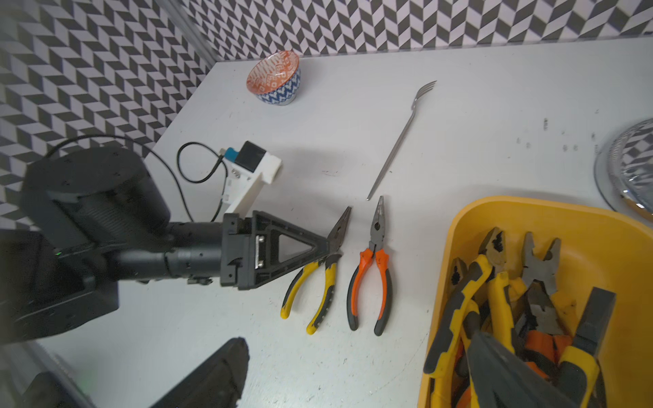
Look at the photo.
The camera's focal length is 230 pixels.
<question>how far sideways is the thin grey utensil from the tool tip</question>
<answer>14.7cm to the right</answer>
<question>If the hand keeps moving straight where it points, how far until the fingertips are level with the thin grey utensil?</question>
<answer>39.4cm</answer>
